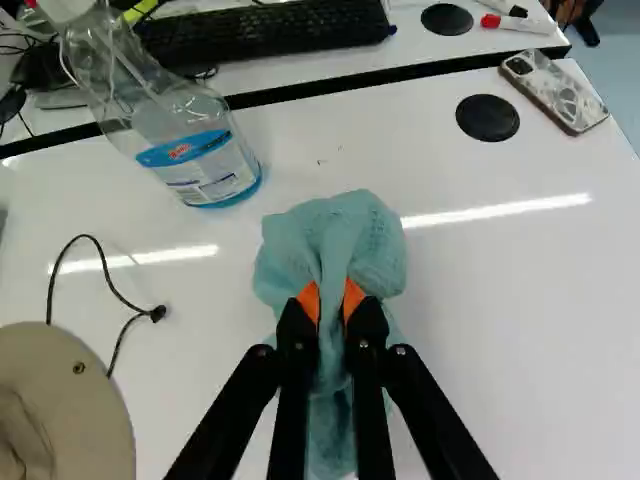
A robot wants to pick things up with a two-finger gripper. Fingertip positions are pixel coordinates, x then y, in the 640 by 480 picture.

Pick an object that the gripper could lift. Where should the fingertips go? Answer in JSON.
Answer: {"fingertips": [[103, 288], [134, 256]]}

